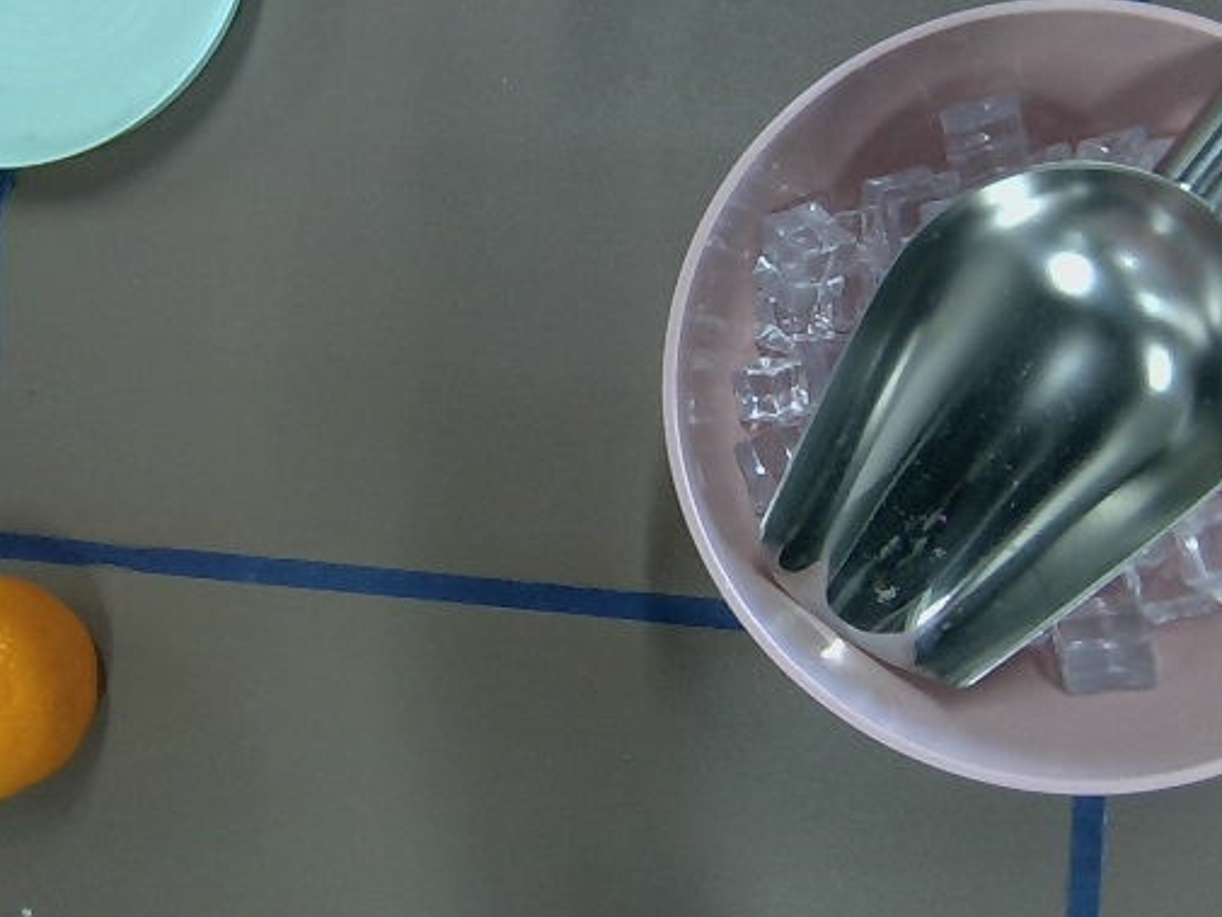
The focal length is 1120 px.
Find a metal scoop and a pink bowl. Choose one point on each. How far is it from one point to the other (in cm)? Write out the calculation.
Metal scoop: pixel (1058, 371), depth ≈ 28.7 cm
Pink bowl: pixel (1097, 64), depth ≈ 31.1 cm
Gap across the image ≈ 8.8 cm
Depth gap = 31.1 − 28.7 = 2.4 cm
Total distance = √(gap across the image² + depth gap²) = √(8.8² + 2.4²) = 9.1 cm
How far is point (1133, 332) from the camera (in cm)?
27.9
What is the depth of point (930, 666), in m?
0.314
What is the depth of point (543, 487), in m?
0.396
